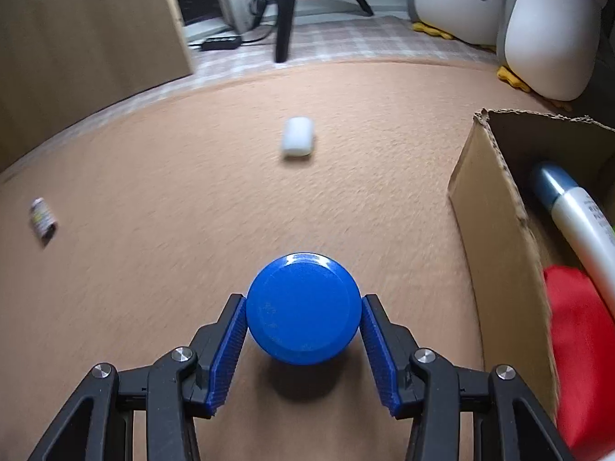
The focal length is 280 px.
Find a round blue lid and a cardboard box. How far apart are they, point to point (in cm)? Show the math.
Round blue lid: at (304, 304), depth ≈ 10.8 cm
Cardboard box: at (510, 235), depth ≈ 9.1 cm
Offset in the image plane ≈ 8.7 cm
Depth offset = 10.8 - 9.1 = 1.7 cm
Straight-line distance = sqrt(offset in the image plane^2 + depth offset^2) = sqrt(8.7^2 + 1.7^2) = 8.9 cm
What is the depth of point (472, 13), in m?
0.219
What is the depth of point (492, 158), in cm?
10.0
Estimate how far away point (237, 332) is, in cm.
10.0
